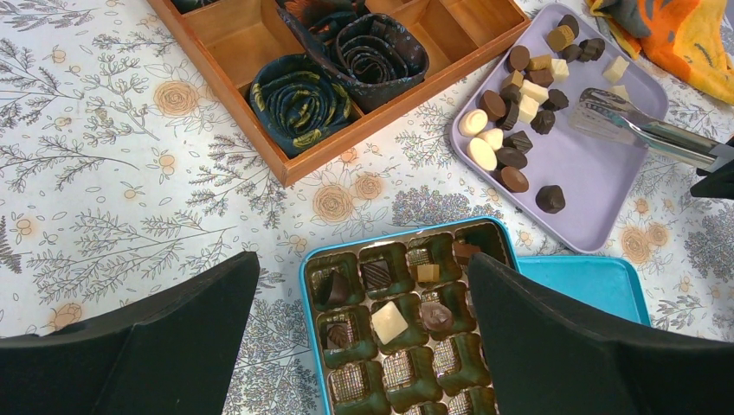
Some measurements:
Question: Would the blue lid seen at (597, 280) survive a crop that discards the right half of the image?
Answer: no

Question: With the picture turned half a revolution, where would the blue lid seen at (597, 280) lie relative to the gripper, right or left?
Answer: left

